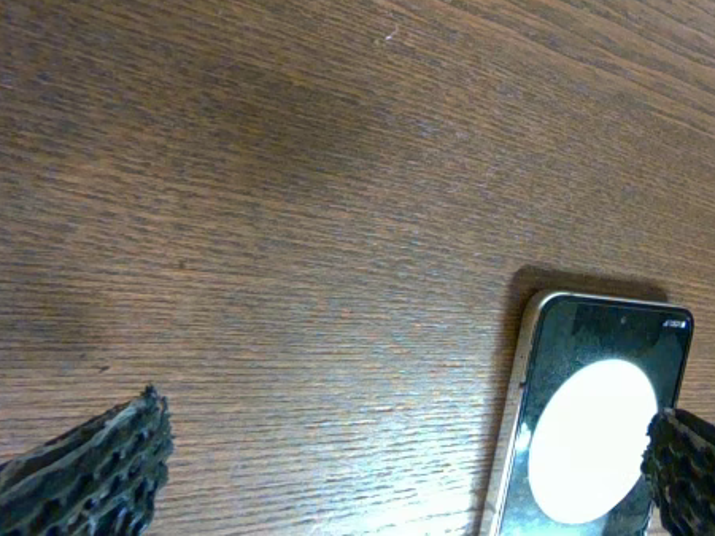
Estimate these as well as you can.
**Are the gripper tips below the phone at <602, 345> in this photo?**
Yes.

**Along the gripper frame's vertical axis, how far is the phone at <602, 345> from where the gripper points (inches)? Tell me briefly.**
It's 1.1 inches down.

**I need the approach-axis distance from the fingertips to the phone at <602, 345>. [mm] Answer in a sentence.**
The phone at <602, 345> lies ahead of the gripper tips, along the gripper axis, by 64 millimeters.

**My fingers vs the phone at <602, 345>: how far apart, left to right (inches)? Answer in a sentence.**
Seen from the wrist camera, the phone at <602, 345> is offset from the fingertips by 2.3 inches right.

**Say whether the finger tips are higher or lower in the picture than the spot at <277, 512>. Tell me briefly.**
In the picture, the finger tips appear higher than the spot at <277, 512>.

